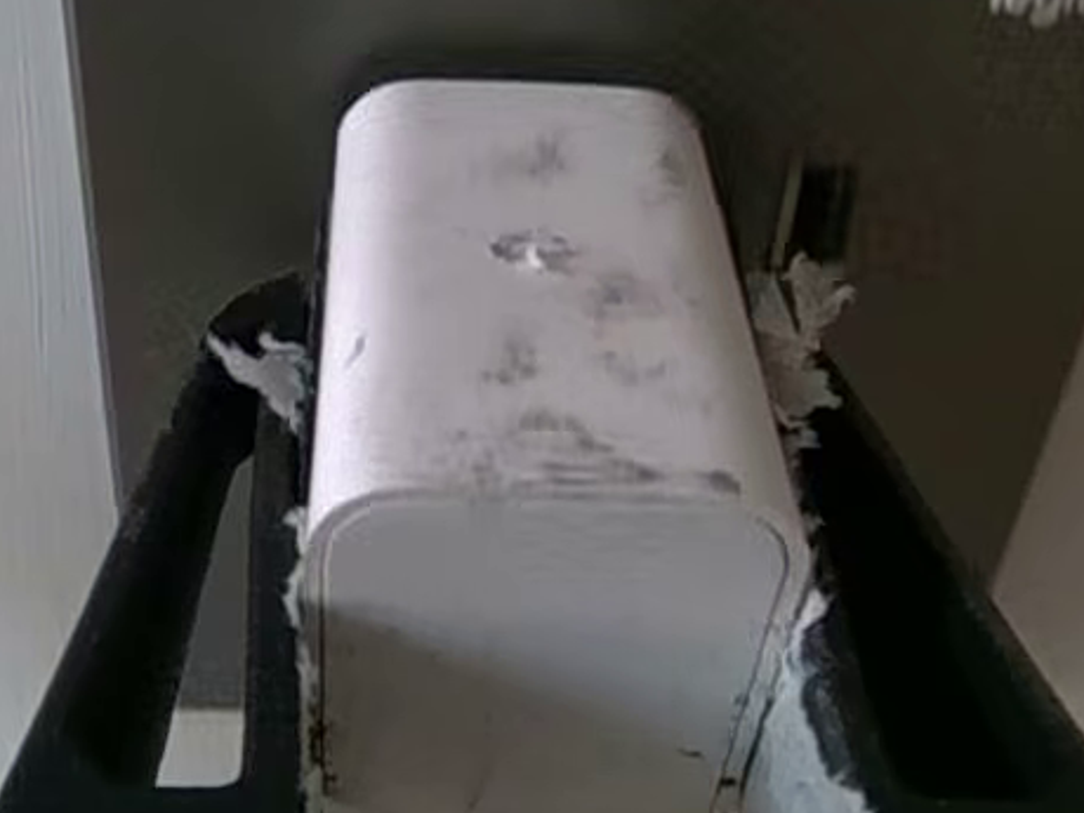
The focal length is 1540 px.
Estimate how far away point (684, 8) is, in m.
0.116
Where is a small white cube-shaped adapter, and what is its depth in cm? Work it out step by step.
Pixel: (552, 507)
Edge pixels: (307, 527), (803, 548)
Apparent span = √((803 − 307)² + (548 − 527)²) = 496 px
Actual span ≈ 2.8 cm
Depth = focal length × actual span ÷ apparent span = 1540 × 2.8 ÷ 496 = 8.7 cm
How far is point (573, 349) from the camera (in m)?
0.094
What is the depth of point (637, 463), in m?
0.086
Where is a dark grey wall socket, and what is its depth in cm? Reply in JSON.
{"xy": [908, 36], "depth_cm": 11.6}
